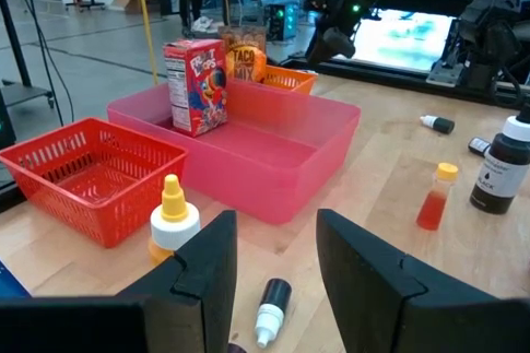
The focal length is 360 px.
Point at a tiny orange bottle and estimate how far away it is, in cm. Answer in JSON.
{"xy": [175, 220], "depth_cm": 18.9}
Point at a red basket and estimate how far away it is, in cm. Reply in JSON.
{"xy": [90, 168], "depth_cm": 40.7}
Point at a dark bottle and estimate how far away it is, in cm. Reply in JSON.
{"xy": [509, 154], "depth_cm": 32.4}
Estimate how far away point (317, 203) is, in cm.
36.6
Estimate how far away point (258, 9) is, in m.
4.721
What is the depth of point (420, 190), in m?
0.388
